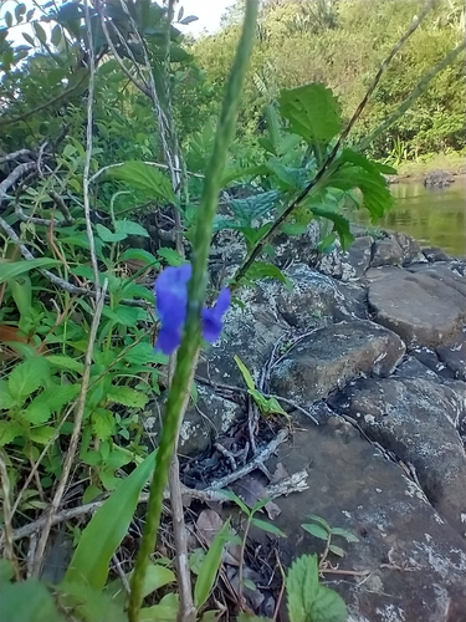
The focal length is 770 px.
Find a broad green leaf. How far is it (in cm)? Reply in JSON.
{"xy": [107, 530], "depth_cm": 56.4}
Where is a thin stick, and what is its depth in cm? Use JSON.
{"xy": [72, 437], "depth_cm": 61.0}
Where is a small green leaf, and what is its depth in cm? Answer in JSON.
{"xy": [210, 566], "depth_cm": 62.5}
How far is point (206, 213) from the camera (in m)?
0.329
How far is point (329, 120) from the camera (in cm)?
53.0
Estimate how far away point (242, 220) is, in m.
0.620
